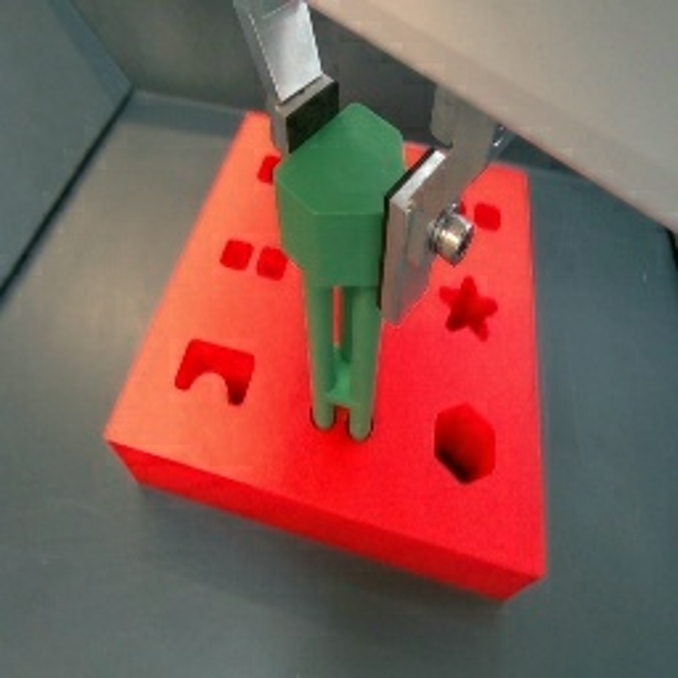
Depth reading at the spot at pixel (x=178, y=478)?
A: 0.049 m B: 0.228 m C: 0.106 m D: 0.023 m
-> B: 0.228 m
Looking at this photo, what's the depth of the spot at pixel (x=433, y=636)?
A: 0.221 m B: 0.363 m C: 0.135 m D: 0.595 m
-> A: 0.221 m
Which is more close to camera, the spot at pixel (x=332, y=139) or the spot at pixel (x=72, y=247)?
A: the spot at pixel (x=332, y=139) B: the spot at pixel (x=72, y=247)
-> A: the spot at pixel (x=332, y=139)
